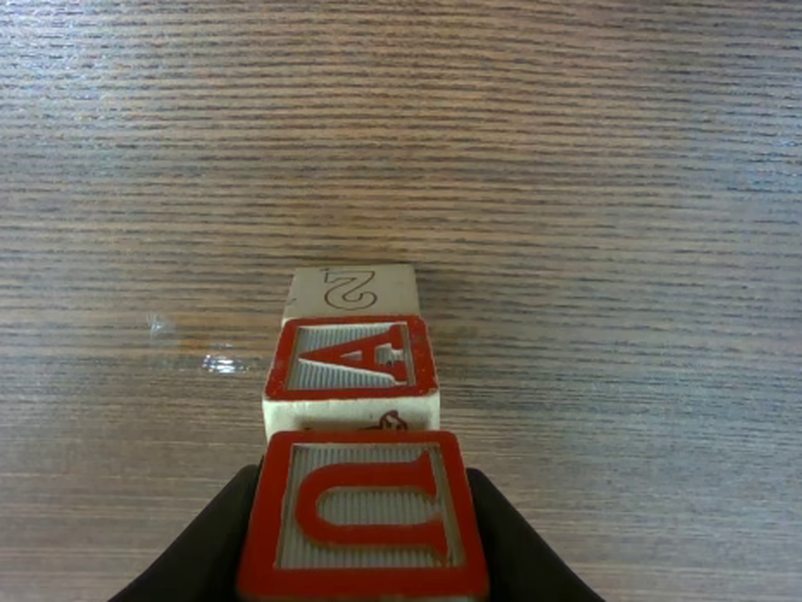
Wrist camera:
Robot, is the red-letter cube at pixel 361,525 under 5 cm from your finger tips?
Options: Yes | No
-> Yes
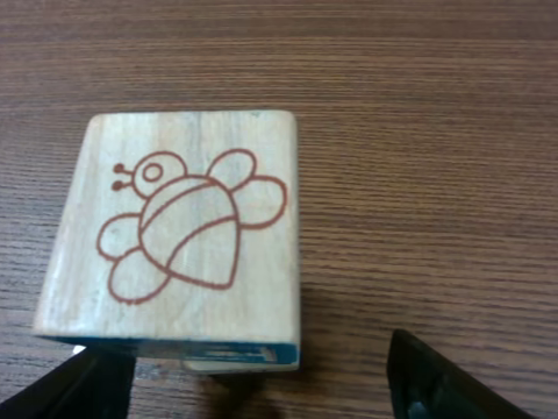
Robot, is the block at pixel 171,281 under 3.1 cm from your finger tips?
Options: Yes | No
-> No
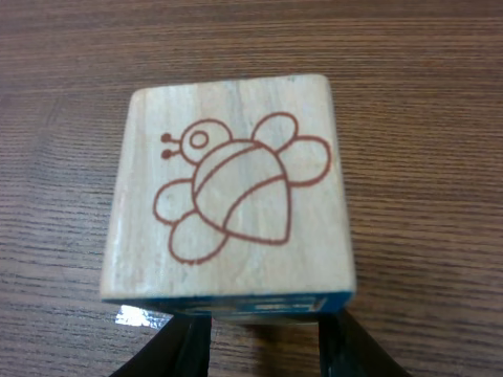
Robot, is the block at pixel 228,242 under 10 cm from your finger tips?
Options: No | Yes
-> Yes
